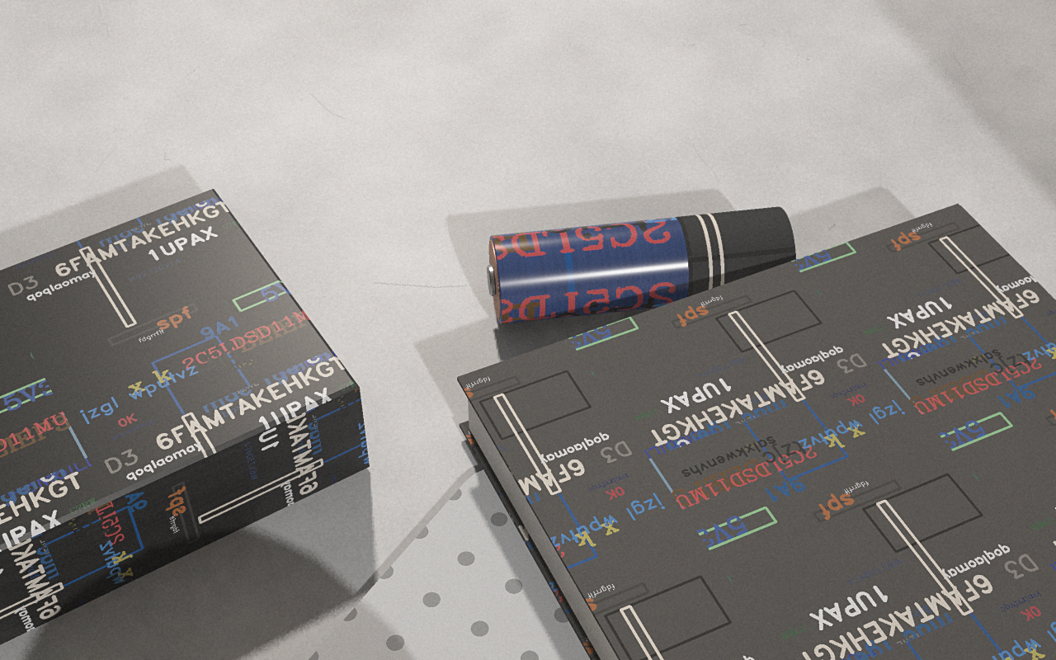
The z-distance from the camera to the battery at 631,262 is 32.8 cm.
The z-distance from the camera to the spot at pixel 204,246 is 31.8 cm.
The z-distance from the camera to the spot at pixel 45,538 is 26.8 cm.
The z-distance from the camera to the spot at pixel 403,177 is 37.6 cm.
